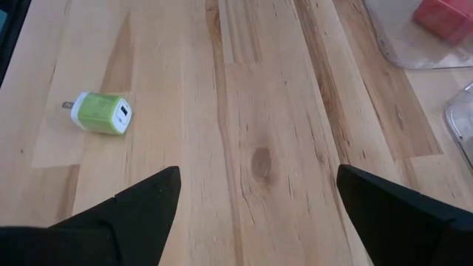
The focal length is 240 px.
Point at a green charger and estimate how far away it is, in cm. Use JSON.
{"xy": [100, 111], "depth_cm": 19.3}
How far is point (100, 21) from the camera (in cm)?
27.3
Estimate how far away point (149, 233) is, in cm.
7.7
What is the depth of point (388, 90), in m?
0.225
